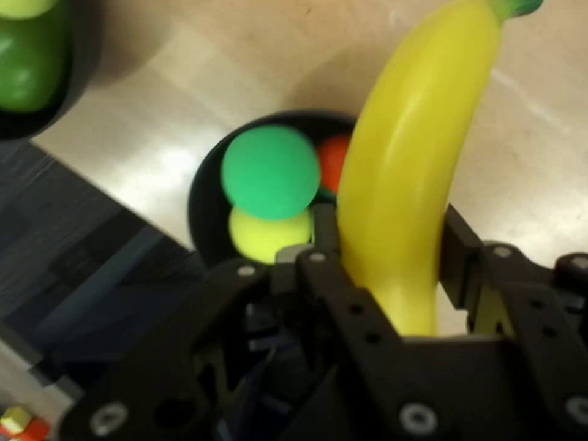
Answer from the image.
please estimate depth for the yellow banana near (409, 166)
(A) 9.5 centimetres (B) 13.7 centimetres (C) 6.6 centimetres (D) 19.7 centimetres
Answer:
(B)
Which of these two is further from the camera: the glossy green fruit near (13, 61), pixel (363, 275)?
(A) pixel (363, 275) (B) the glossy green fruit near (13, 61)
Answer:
(B)
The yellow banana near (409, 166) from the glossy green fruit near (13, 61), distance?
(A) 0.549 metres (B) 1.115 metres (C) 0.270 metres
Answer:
(C)
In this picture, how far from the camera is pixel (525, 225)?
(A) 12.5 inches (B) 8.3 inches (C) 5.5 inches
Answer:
(A)
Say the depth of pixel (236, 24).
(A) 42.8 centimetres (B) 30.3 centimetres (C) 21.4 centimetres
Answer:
(B)
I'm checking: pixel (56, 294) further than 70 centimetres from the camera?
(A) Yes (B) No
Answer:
(A)
